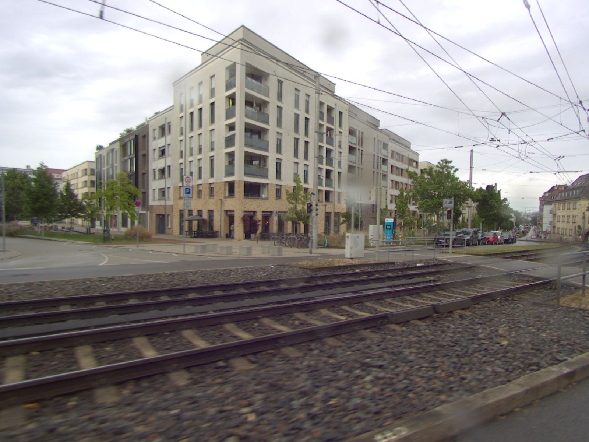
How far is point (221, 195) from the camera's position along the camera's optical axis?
38.7m

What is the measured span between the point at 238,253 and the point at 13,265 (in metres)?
9.32

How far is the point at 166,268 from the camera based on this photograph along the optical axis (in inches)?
428

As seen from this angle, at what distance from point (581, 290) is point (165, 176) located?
4941 centimetres

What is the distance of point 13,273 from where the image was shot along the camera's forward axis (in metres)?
10.2

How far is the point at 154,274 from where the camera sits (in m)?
10.2

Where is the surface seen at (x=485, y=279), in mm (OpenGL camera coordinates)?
(5472, -1615, -10523)

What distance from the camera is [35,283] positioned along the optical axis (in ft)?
26.9

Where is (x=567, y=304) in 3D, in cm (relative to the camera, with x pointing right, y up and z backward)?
(486, -144, -655)

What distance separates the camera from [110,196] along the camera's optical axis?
3171 centimetres

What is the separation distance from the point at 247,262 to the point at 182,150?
3540 cm

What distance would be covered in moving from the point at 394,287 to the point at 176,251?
14.1m

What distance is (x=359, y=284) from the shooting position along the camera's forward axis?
28.2ft

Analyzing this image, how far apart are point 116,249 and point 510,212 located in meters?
68.1

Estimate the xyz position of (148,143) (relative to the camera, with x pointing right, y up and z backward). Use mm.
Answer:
(-22372, 11422, -55247)

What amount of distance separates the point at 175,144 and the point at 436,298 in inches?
1780

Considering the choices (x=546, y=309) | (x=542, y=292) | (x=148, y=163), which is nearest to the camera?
(x=546, y=309)

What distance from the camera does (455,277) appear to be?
1115cm

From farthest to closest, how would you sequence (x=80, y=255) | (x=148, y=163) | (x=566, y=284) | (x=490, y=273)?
1. (x=148, y=163)
2. (x=80, y=255)
3. (x=490, y=273)
4. (x=566, y=284)

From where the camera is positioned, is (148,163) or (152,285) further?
(148,163)

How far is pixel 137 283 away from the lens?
8.84 metres

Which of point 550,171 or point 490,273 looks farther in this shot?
point 550,171

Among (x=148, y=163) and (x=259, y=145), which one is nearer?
(x=259, y=145)
